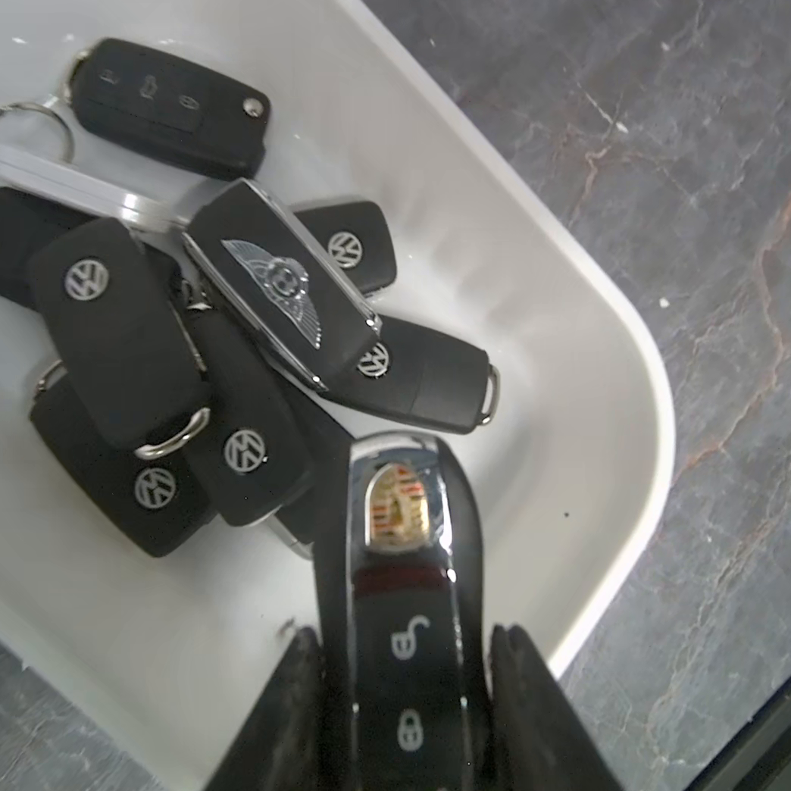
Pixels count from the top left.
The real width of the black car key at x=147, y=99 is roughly 3.5cm.
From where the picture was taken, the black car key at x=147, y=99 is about 17.5cm away.
